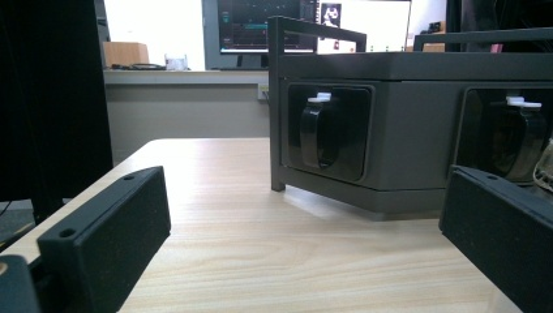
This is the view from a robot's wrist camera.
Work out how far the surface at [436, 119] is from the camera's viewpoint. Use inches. approximately 6.8 in
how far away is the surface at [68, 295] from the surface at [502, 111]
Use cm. approximately 22.0 cm
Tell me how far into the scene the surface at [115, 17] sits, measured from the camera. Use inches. approximately 124.0 in
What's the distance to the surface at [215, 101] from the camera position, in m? approximately 1.584 m
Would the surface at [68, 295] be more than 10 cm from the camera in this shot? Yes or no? no
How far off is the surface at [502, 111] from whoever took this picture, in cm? approximately 17.1 cm
